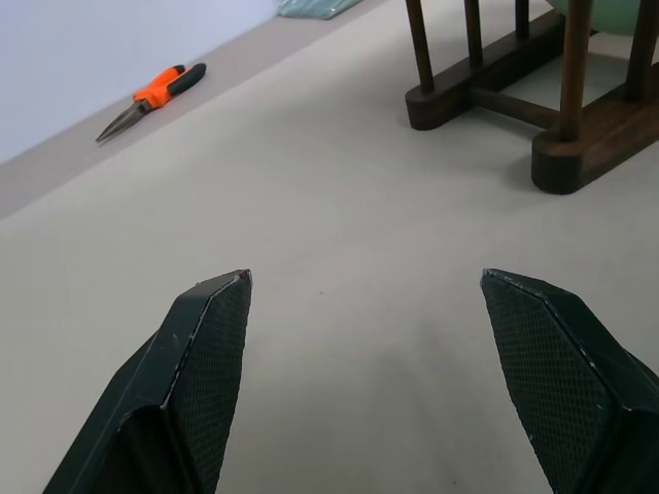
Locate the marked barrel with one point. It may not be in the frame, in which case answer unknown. unknown
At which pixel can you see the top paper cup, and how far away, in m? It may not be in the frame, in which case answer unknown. unknown
